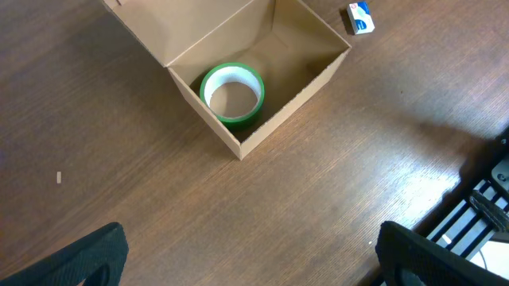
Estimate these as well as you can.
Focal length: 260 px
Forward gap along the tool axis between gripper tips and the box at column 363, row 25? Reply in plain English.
Along the gripper's pointing direction, the box at column 363, row 25 lies ahead of the fingertips by 40.5 centimeters.
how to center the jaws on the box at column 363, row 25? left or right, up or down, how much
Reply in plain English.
To line the gripper up with the box at column 363, row 25, it should move 18.1 centimeters to the right and 6.1 centimeters up.
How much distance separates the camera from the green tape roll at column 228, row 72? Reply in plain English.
The z-distance from the camera to the green tape roll is 38.9 centimeters.
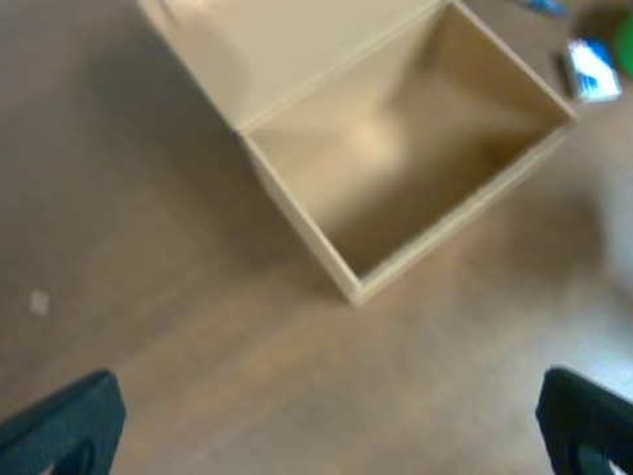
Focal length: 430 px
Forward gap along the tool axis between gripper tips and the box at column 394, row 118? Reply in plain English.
Along the gripper's pointing direction, the box at column 394, row 118 lies ahead of the fingertips by 34.2 centimeters.
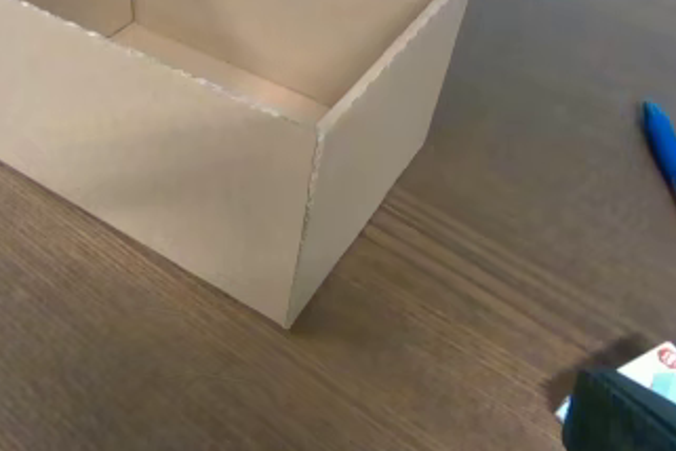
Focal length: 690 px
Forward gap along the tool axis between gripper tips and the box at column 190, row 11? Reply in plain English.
Along the gripper's pointing direction, the box at column 190, row 11 lies ahead of the fingertips by 31.1 centimeters.
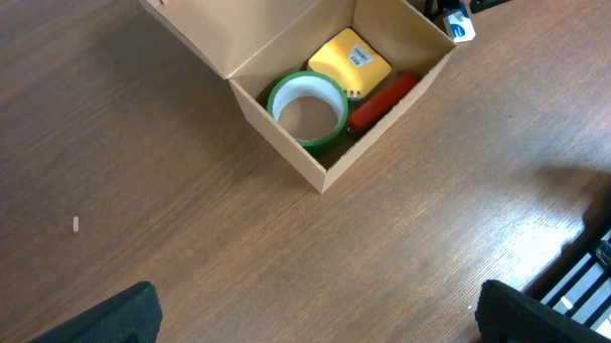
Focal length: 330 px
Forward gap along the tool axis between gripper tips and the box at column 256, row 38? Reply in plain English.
Along the gripper's pointing direction, the box at column 256, row 38 lies ahead of the fingertips by 28.6 centimeters.
